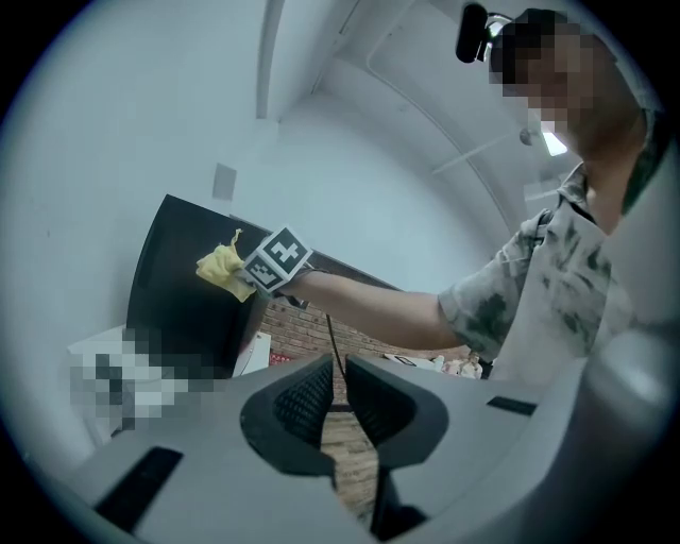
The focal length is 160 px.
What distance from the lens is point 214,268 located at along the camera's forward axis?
0.964 ft

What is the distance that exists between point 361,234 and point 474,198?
2.071 meters

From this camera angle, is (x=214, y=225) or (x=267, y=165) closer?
(x=214, y=225)

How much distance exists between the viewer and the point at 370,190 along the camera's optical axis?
1.355 metres

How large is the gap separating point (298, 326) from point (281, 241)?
3.853 feet

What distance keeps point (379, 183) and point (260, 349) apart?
1.633 meters

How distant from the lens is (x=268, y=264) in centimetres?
21.3

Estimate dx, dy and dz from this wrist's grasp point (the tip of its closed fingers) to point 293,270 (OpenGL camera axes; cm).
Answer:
(-7.6, 5.7, -12.4)

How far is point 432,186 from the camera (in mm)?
1719

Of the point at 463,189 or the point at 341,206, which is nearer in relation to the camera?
the point at 341,206

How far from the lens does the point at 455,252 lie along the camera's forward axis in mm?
1882

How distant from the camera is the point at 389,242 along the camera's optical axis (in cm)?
143.1

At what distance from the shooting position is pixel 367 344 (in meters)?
1.498

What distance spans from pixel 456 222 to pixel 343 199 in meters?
1.732

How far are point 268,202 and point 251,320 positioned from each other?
935mm

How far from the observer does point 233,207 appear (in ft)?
3.075

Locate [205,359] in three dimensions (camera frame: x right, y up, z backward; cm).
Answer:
(-35.6, -23.1, -32.1)

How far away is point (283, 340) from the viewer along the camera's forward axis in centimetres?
121.3

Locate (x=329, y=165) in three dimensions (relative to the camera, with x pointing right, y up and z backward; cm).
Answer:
(-8.1, 92.0, -121.1)

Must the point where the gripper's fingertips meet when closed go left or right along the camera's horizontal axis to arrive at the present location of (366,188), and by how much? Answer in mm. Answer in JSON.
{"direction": "right", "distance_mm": 233}

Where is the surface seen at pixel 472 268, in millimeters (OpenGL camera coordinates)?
(2075, 76, -2085)

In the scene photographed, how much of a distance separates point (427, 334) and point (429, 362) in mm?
2043

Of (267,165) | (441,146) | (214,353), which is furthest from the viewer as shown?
(441,146)

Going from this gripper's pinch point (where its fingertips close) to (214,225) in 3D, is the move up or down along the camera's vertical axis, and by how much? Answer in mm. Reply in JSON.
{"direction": "up", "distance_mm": 175}

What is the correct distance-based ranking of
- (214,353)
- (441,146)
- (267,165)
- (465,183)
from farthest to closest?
(465,183)
(441,146)
(267,165)
(214,353)

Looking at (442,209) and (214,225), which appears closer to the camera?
(214,225)

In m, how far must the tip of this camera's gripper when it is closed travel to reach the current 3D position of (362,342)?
1.522
